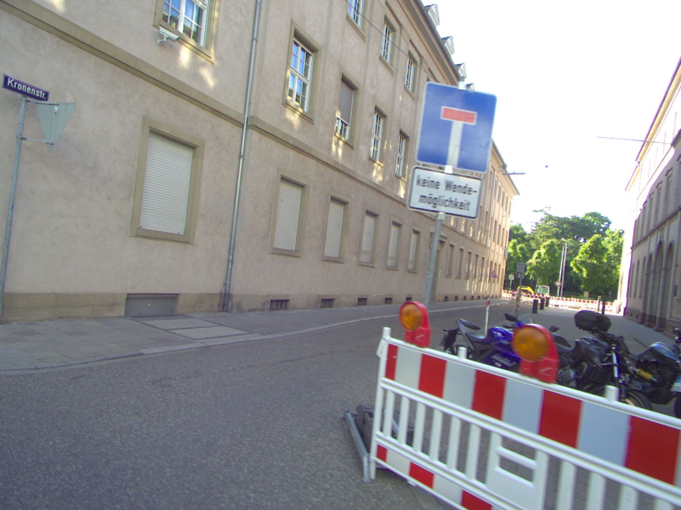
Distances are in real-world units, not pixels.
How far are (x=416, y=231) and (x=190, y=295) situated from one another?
50.2 ft

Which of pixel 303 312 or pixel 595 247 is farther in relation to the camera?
pixel 595 247

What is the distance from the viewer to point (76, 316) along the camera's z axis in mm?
7542

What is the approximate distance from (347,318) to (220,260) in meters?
4.77

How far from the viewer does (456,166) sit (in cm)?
326

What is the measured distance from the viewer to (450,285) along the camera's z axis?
30143 mm

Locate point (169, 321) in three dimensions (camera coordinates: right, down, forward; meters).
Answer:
(-3.63, 1.34, 8.71)

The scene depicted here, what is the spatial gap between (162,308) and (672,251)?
24887 mm

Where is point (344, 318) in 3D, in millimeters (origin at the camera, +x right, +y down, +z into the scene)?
(109, 1953, 13259)

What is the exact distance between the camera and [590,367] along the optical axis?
541 centimetres

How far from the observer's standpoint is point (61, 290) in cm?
732

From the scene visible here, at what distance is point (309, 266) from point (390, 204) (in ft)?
22.5

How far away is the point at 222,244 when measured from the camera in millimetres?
10723

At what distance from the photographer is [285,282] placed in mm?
12812

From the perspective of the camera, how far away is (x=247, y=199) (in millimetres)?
11024

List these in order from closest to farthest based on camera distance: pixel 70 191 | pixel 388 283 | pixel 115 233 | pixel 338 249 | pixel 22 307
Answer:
pixel 22 307, pixel 70 191, pixel 115 233, pixel 338 249, pixel 388 283

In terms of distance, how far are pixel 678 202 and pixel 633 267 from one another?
1636cm

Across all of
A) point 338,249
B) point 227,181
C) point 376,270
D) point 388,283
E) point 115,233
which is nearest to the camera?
point 115,233

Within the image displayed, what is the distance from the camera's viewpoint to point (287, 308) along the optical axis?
13112mm

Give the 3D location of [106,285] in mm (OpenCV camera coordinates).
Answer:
(-4619, 576, 8070)

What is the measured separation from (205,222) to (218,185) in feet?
3.20

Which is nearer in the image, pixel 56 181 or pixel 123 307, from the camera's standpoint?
pixel 56 181

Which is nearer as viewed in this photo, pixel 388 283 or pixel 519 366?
pixel 519 366
